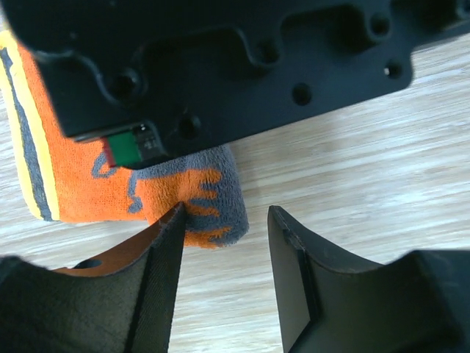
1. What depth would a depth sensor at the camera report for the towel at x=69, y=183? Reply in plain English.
16.3 cm or so.
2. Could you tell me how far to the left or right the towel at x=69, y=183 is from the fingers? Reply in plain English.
Best guess: 9.1 cm to the left.
